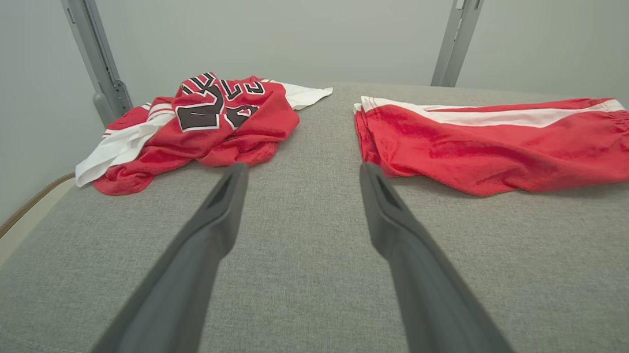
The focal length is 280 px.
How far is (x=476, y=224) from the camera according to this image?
0.867 ft

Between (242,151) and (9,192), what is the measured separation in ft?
1.741

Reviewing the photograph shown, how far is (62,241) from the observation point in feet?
0.779

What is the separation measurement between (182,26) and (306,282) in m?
0.800

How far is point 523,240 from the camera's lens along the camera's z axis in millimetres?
254

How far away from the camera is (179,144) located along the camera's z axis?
280mm

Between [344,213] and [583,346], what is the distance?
193 millimetres

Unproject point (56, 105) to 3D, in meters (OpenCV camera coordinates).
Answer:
(-0.591, -0.162, 0.577)

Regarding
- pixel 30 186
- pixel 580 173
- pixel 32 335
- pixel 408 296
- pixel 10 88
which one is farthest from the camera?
pixel 30 186

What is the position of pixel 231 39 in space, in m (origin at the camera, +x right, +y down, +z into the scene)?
(-0.233, -0.389, 0.751)

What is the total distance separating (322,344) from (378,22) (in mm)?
756

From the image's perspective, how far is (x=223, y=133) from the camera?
0.926 ft

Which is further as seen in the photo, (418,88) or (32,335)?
(418,88)

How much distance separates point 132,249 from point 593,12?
1.093 metres

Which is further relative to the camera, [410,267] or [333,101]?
[333,101]

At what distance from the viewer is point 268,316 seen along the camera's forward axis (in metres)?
0.208

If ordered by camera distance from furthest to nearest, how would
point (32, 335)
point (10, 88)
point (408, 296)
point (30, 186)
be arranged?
point (30, 186), point (10, 88), point (32, 335), point (408, 296)

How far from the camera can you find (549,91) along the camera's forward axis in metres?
0.826

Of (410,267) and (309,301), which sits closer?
(410,267)

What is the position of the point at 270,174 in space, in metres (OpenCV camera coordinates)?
(-0.047, -0.002, 0.297)

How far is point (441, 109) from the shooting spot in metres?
0.392

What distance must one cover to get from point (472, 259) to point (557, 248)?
0.262 ft

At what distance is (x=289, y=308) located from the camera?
212mm
